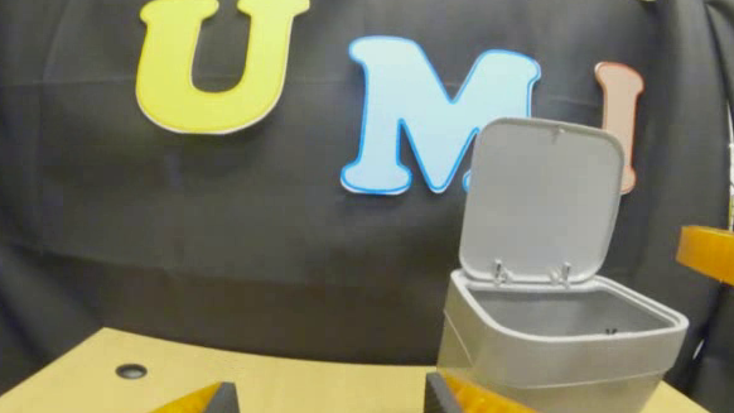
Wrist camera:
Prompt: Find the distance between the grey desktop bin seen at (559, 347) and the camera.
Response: 26.8 centimeters.

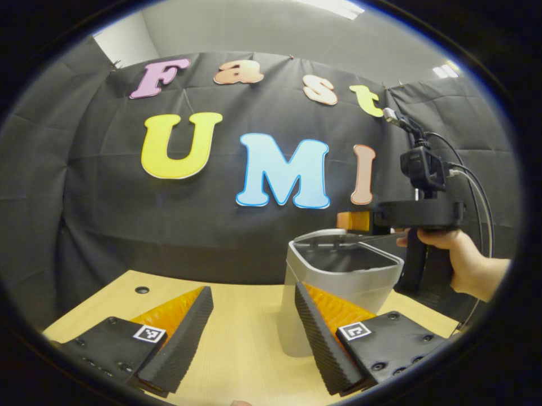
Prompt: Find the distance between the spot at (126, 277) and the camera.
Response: 53.3 centimeters.

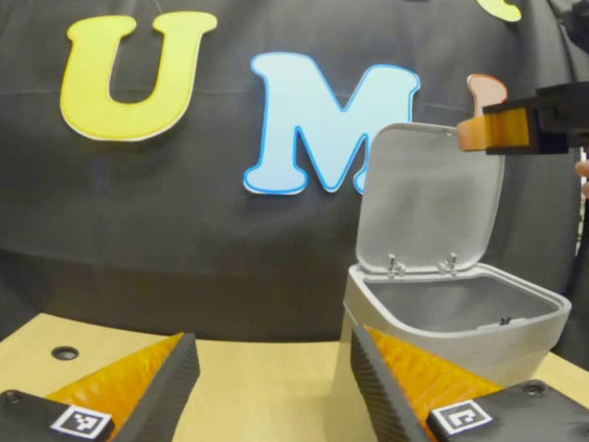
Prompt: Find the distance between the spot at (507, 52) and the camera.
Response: 72.5 centimeters.

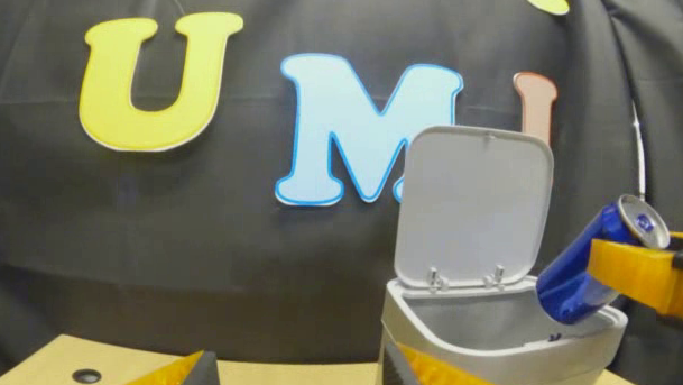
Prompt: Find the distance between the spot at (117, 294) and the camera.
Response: 61.6 centimeters.

